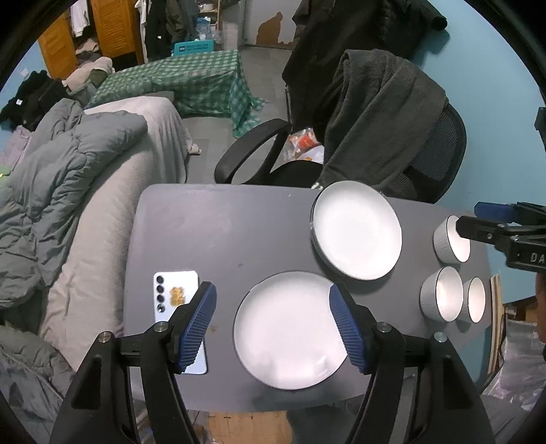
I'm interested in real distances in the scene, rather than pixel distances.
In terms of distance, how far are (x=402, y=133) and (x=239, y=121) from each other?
1065mm

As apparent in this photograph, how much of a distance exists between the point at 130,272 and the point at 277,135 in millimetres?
522

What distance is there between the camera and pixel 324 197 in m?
0.318

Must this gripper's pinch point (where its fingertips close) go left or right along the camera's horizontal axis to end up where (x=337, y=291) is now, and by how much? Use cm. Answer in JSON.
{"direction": "right", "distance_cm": 3.4}

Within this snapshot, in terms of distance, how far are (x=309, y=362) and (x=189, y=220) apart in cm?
28.2

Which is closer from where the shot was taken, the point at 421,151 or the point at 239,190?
the point at 239,190

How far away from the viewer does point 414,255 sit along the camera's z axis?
0.350 metres

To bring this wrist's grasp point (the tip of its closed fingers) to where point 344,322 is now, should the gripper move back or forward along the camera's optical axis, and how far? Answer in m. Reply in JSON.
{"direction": "back", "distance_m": 0.043}

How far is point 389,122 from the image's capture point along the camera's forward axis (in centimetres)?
42.4

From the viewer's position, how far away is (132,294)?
0.255 meters

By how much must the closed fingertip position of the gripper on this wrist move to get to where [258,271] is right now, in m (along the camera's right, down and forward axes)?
(-0.019, 0.026, 0.173)

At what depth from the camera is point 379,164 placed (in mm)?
518

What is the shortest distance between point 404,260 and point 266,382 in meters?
0.321

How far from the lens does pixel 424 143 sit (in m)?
0.405

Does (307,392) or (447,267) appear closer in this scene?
(307,392)

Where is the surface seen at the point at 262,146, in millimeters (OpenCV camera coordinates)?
(-58, -525, 1242)

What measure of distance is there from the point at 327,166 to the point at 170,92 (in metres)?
1.123

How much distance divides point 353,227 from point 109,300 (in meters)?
0.659

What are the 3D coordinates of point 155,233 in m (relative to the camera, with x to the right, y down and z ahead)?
(-0.185, 0.006, 0.297)

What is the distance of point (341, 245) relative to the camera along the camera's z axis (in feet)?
1.046

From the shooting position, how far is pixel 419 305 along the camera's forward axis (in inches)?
12.41

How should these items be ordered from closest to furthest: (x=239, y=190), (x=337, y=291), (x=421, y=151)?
(x=337, y=291), (x=239, y=190), (x=421, y=151)

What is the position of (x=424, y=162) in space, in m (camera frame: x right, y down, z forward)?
(0.416, -0.185, 0.441)

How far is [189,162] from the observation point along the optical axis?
1123 mm

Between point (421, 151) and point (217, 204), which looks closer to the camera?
point (217, 204)

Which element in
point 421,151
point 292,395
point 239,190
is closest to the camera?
point 292,395

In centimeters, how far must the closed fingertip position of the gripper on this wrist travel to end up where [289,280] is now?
15.9
